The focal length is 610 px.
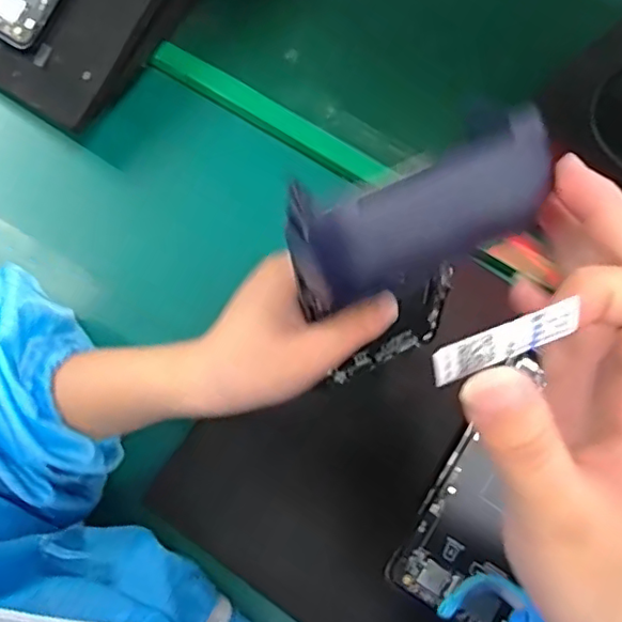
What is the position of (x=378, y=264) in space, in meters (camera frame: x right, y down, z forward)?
(0.020, -0.014, 0.180)

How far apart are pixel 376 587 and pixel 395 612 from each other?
18mm

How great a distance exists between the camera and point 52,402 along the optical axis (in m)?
0.312

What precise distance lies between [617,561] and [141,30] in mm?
396

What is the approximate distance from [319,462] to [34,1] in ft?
1.154

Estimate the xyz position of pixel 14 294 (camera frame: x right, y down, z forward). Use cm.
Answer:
(-15.5, -0.9, 32.0)

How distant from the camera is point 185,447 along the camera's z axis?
1.257ft

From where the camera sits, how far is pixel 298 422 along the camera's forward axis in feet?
1.252

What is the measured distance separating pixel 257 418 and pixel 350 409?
0.194ft

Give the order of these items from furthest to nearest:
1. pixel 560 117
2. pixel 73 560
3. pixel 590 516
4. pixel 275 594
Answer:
pixel 560 117 → pixel 275 594 → pixel 73 560 → pixel 590 516

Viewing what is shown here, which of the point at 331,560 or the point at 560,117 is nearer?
the point at 331,560

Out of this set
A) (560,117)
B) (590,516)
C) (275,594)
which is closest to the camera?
(590,516)

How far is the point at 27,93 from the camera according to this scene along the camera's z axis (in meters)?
0.408

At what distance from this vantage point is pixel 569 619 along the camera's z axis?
170mm

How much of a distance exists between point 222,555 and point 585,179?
0.300 m

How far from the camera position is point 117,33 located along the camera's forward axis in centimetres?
39.2

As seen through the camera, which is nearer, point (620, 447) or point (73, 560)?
point (620, 447)

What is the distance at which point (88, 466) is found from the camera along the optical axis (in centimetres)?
31.6

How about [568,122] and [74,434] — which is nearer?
[74,434]

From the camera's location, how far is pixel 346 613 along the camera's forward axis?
1.181ft

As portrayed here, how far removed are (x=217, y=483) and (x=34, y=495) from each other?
0.359 feet

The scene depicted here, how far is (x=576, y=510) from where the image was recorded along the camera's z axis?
15.1 cm

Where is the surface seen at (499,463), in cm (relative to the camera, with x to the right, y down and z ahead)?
(4.5, 3.6, 14.5)
